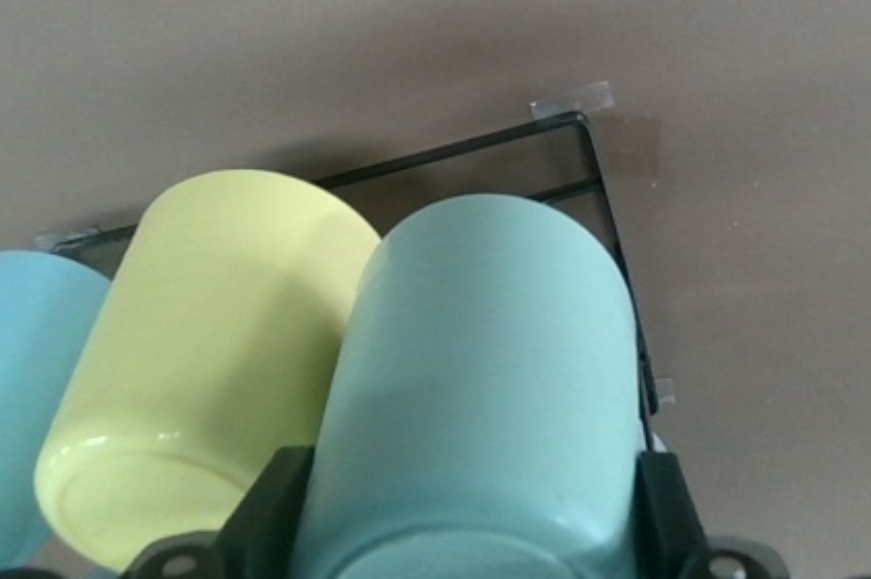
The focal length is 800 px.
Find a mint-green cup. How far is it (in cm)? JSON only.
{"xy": [468, 555], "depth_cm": 11.4}
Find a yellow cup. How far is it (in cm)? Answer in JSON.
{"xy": [209, 354], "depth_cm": 17.3}
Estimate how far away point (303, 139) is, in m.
0.303
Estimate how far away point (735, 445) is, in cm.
34.7
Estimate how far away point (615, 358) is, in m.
0.153
